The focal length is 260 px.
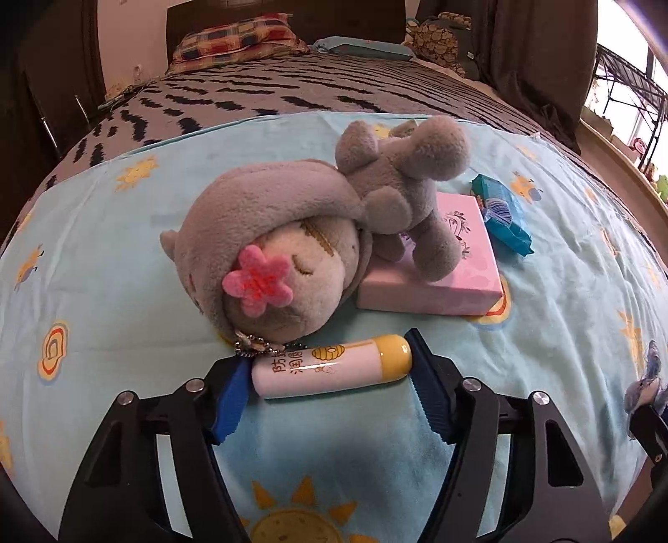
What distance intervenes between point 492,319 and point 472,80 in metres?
1.38

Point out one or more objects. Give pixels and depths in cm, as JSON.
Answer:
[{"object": "lip-balm tube", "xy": [332, 368], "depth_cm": 9.3}, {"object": "plush doll", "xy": [284, 234], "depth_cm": 7.1}, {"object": "light-blue blanket", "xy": [125, 259], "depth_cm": 13.9}]

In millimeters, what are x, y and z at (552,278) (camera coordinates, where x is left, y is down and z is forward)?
(-160, 6, 138)

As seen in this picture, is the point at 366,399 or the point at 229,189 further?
the point at 366,399

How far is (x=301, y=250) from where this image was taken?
7.3 centimetres

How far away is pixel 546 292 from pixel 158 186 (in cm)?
33.0

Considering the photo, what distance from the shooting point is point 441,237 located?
0.302ft

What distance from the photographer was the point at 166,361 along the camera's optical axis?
102 mm

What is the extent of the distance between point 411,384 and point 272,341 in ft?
0.21

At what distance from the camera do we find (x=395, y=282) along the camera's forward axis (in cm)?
11.1

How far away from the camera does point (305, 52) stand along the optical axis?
878 mm

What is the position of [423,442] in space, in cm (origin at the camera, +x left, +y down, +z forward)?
(-3.8, 7.4, 8.7)

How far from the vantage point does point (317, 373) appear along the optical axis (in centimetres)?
9.2

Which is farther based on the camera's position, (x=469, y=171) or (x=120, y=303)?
(x=469, y=171)

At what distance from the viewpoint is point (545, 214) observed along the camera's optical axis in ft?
0.63

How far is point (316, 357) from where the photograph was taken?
3.73 inches

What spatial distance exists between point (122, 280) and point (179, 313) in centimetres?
5.9

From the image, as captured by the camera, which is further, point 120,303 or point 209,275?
point 120,303
